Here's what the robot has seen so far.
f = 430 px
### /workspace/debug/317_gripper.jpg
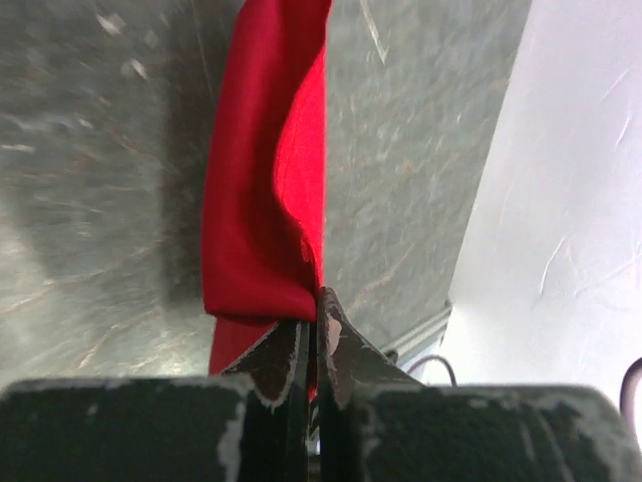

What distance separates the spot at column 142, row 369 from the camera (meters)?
approx. 0.306 m
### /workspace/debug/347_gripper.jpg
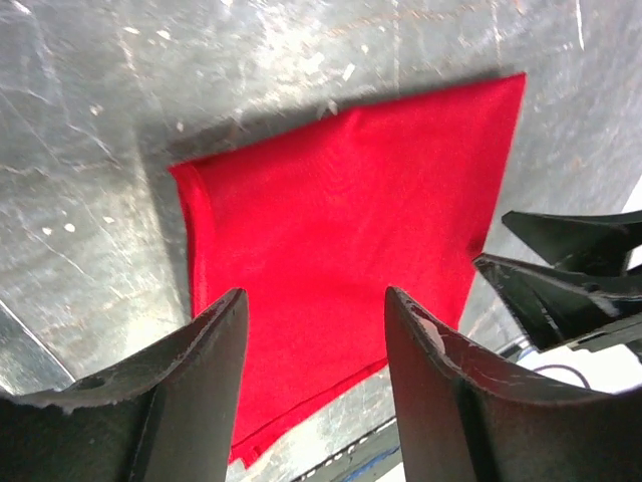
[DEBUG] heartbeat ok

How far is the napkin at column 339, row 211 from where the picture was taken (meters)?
approx. 0.241 m
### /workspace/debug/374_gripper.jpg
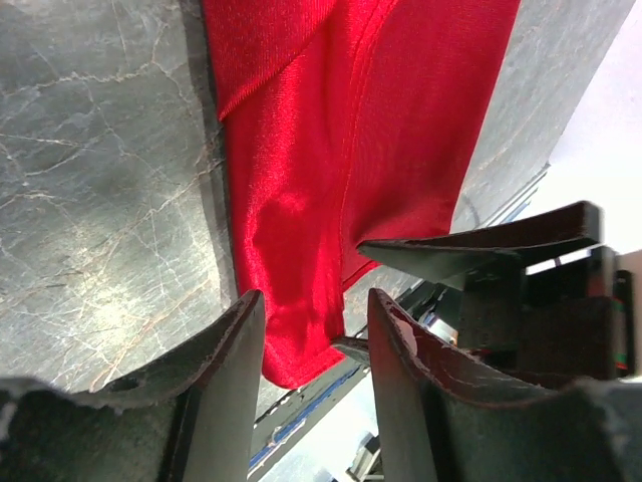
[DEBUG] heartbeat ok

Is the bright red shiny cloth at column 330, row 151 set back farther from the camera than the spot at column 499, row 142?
no
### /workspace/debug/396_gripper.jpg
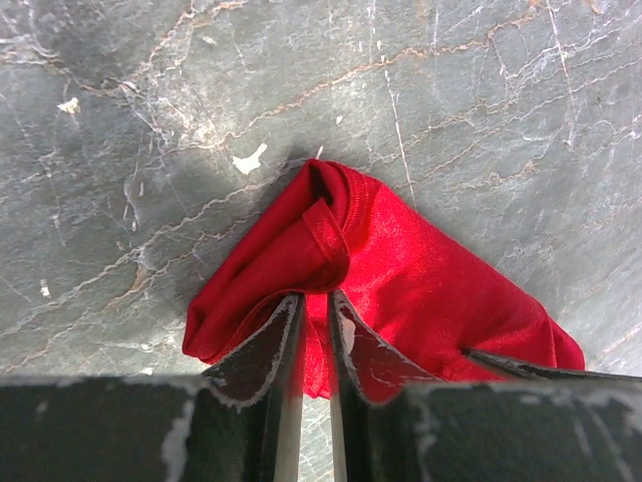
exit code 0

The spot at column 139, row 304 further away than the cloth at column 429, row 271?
no
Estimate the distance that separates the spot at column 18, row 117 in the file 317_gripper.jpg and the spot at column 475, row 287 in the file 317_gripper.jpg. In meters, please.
approx. 0.731 m
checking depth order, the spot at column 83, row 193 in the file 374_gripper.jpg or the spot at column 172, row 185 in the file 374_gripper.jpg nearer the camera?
the spot at column 83, row 193 in the file 374_gripper.jpg
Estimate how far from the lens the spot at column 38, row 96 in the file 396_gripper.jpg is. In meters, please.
approx. 0.093 m
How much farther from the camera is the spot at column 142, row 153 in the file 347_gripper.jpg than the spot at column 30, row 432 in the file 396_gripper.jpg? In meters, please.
0.132 m
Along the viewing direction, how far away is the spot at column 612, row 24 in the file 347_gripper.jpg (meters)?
approx. 0.339 m
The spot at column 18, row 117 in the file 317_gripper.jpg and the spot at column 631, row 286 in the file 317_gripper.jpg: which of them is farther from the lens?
the spot at column 631, row 286 in the file 317_gripper.jpg
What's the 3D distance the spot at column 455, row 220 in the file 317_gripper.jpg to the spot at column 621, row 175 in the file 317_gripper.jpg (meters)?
approx. 0.233 m
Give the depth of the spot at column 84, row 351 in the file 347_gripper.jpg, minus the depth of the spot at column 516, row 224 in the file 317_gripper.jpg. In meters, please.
-0.523 m
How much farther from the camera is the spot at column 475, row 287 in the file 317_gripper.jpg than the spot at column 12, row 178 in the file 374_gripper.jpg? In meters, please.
0.681 m
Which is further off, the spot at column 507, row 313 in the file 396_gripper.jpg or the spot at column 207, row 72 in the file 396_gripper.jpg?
the spot at column 507, row 313 in the file 396_gripper.jpg
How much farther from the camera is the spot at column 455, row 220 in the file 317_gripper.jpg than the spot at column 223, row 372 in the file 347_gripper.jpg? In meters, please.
0.568 m
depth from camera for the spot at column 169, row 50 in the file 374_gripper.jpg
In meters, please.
approx. 0.110 m
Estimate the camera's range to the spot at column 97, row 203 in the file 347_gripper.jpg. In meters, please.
approx. 0.162 m
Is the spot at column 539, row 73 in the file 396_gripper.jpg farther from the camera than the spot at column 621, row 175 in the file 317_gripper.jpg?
no
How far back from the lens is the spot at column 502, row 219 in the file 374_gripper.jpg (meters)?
approx. 0.602 m
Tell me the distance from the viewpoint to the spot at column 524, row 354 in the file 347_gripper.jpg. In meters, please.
approx. 0.636 m
